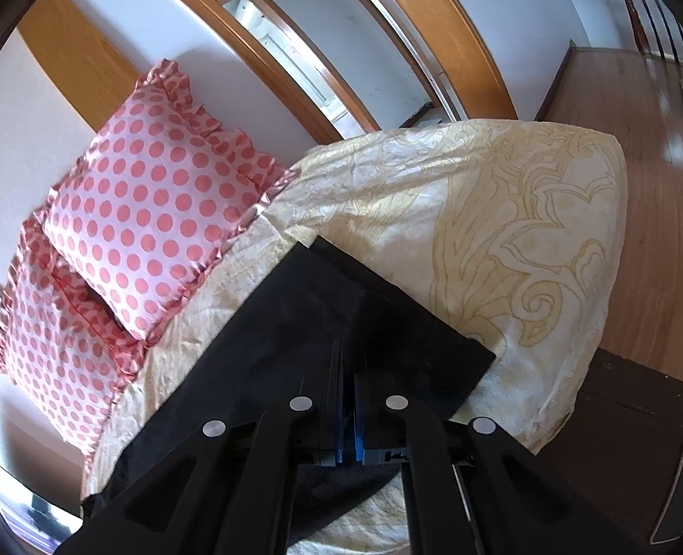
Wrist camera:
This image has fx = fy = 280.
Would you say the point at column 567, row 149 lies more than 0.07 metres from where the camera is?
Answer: yes
